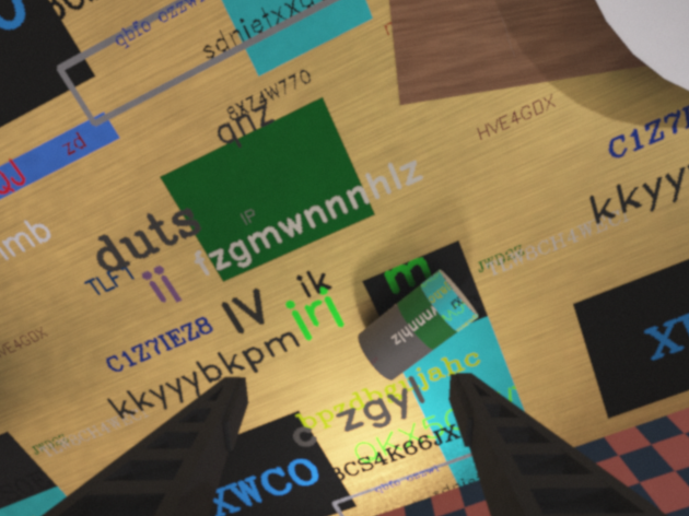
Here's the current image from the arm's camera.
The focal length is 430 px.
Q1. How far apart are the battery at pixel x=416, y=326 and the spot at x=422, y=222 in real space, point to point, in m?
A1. about 0.058 m

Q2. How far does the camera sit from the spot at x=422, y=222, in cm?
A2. about 24.5 cm

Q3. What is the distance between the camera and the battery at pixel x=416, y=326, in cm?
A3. about 23.2 cm

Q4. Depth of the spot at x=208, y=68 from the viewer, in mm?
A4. about 216 mm

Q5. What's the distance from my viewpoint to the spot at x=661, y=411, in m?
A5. about 0.291 m

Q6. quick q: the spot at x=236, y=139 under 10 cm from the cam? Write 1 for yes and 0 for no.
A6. 0

